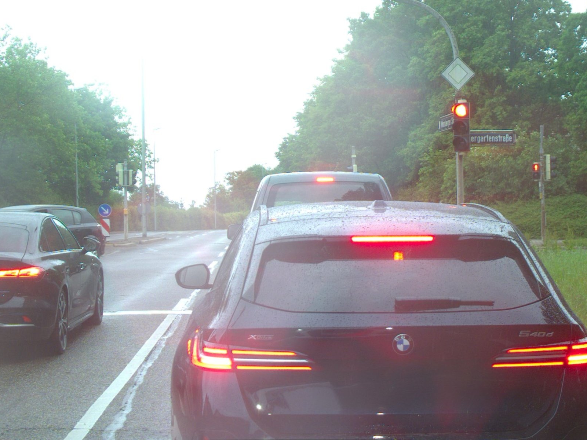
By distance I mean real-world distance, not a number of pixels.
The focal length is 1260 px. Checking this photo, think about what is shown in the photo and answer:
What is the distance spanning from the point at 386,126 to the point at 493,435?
6115 cm

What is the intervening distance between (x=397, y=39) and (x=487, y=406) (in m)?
62.4

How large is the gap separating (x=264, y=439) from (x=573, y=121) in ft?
179

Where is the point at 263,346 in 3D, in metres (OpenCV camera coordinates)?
(-0.12, 0.49, 4.91)

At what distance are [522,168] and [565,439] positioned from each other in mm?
46627

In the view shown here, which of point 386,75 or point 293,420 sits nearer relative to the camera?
point 293,420

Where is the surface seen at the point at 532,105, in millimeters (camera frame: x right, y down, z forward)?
(11396, -5423, 59767)

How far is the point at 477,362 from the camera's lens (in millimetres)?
4804

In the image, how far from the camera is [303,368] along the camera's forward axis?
477 centimetres

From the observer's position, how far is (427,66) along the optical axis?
2484 inches

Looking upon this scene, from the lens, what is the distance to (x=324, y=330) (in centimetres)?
486

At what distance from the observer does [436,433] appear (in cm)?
475

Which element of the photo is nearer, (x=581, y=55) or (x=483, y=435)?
(x=483, y=435)

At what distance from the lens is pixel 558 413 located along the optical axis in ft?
15.8

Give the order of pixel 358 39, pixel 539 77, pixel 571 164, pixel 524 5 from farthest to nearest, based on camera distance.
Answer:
pixel 358 39 > pixel 524 5 > pixel 539 77 > pixel 571 164

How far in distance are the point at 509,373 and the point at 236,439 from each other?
1077mm

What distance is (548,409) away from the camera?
4.89 meters

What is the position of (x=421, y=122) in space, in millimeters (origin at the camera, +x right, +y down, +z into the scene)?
(6882, -5230, 67668)

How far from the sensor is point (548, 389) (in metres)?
4.89

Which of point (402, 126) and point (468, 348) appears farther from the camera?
point (402, 126)

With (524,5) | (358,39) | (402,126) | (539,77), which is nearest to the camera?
(539,77)

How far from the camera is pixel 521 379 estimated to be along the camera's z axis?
4824 millimetres

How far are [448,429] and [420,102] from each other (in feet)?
204
